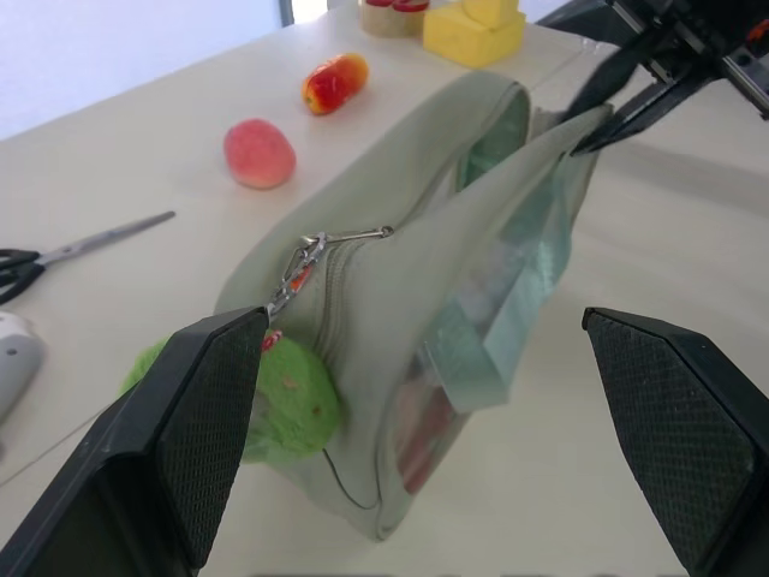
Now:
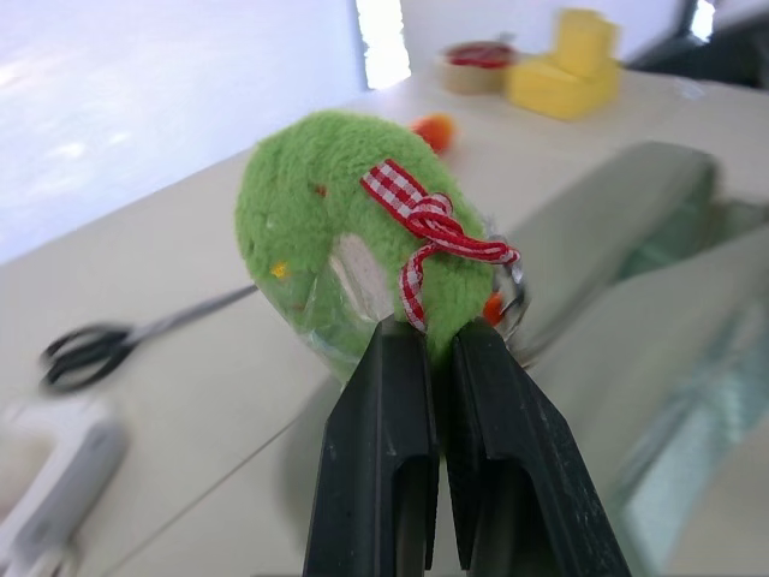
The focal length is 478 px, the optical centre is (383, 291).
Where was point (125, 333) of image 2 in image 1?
[36, 255]
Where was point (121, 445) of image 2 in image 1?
[35, 360]
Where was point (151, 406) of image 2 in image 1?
[65, 324]
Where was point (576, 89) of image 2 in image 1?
[482, 37]
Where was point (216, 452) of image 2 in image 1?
[132, 361]
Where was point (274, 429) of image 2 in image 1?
hidden
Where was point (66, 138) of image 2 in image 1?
out of view
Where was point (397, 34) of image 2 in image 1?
out of view
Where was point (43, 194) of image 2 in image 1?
out of view
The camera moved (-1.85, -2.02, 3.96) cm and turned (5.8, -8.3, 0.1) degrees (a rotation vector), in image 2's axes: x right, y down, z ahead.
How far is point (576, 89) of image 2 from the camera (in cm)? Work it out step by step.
In image 1: (482, 37)
Lens distortion: small
Without the rotation = (482, 37) rotated by (-5.8, 8.3, -0.1) degrees = (550, 87)
Shift in x = 550 - 576 = -26 px
Pixels from centre = 550 - 383 = 167 px
Depth = (focal length · move right - pixels from centre · move ahead) / shift = (478 · (-1.85) - 167 · 3.96) / (-26) = (-884.3 - 661.32) / (-26) = -1545.62 / (-26) = 59.4 cm
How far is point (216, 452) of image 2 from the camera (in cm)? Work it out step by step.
In image 1: (132, 361)
Lens distortion: small
Without the rotation = (132, 361) rotated by (-5.8, 8.3, -0.1) degrees = (211, 406)
Shift in y = 406 - 452 = -46 px
Pixels from centre = 406 - 291 = 115 px
Depth = (focal length · move down - pixels from centre · move ahead) / shift = (478 · (-2.02) - 115 · 3.96) / (-46) = (-965.56 - 455.4) / (-46) = -1420.96 / (-46) = 30.9 cm
